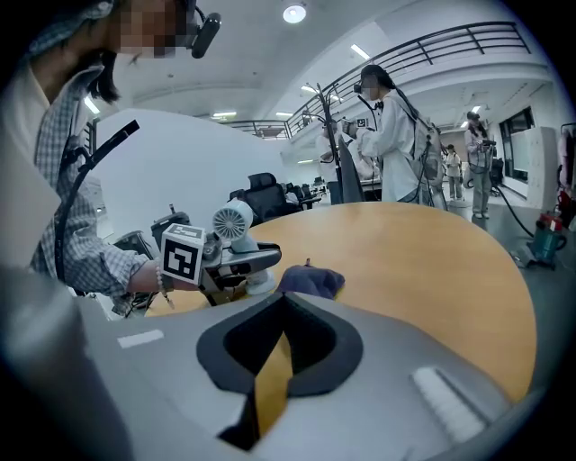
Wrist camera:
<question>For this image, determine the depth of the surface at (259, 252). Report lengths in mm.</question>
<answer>224 mm</answer>
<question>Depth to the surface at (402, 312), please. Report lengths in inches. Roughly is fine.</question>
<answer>5 in</answer>
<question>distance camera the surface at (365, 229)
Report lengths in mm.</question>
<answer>370 mm</answer>
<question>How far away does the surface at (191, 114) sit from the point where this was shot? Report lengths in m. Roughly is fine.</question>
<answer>3.99 m</answer>
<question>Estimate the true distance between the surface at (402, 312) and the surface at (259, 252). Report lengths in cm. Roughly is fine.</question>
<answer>22 cm</answer>
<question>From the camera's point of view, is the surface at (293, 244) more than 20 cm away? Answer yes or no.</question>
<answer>yes</answer>
